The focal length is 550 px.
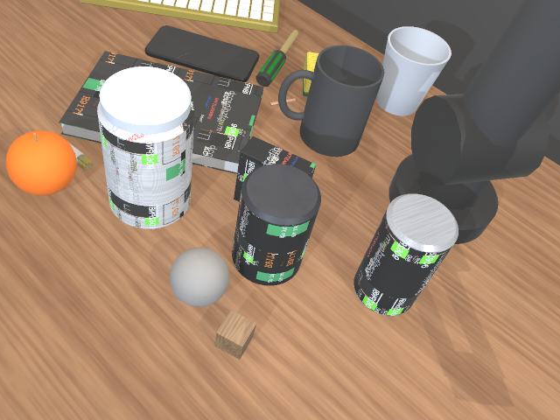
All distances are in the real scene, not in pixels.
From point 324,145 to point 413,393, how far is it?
0.312m

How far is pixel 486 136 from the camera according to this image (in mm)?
539

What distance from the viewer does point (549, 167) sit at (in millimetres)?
752

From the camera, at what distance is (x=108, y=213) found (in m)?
0.592

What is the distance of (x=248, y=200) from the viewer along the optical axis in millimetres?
490

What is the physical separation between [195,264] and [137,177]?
10.0 centimetres

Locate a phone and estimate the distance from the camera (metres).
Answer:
[202,53], 0.780 metres

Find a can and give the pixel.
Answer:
(274, 223)

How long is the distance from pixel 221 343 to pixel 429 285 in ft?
0.778

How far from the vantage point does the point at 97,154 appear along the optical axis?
2.105ft

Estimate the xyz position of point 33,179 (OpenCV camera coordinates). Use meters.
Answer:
(-0.248, -0.030, 0.551)

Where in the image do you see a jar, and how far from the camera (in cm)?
[147,145], 48.6 cm

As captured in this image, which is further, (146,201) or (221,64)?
(221,64)

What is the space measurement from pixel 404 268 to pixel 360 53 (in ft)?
0.974

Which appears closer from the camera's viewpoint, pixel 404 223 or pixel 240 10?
pixel 404 223

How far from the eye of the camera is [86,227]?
0.575m

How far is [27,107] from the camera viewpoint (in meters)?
0.673

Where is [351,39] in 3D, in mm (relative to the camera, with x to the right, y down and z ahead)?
(113, -270, 876)

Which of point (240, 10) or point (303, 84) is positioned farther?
point (240, 10)

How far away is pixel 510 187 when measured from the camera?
28.16 inches

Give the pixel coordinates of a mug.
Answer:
[336, 101]
